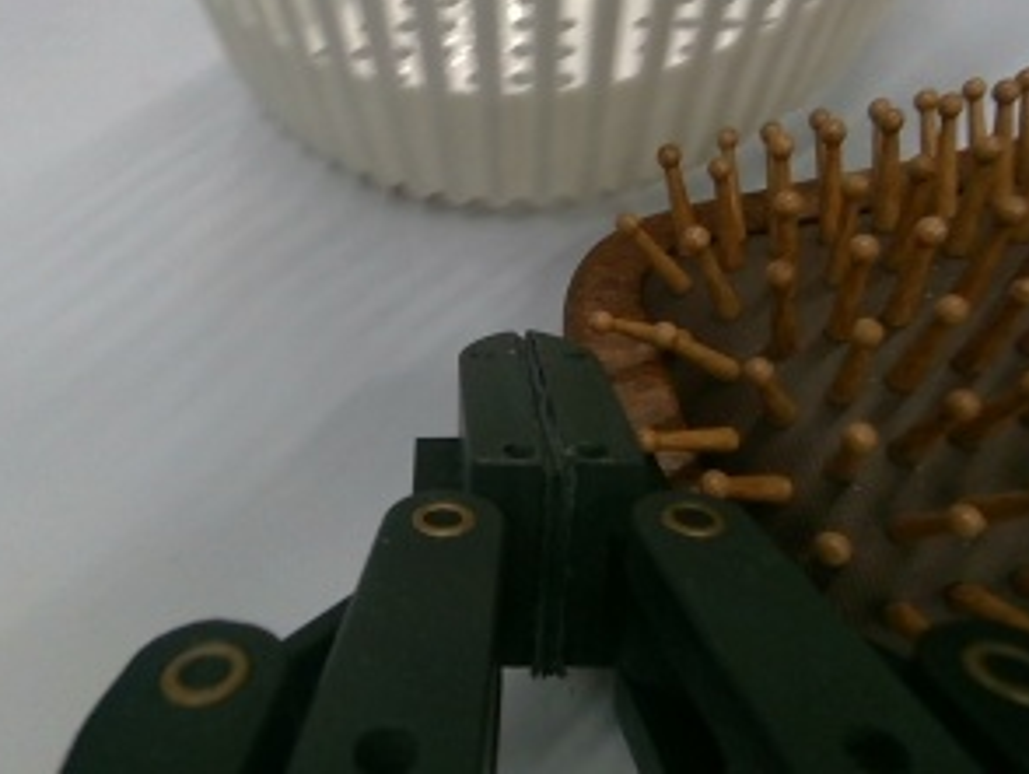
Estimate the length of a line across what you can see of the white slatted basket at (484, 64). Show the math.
Real size: about 10.7 cm
Edge pixels: (239, 68), (838, 68)
Size in the image = 838 - 239 = 599 px
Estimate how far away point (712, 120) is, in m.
0.122
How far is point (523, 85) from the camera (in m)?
0.108
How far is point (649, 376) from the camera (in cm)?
9.5
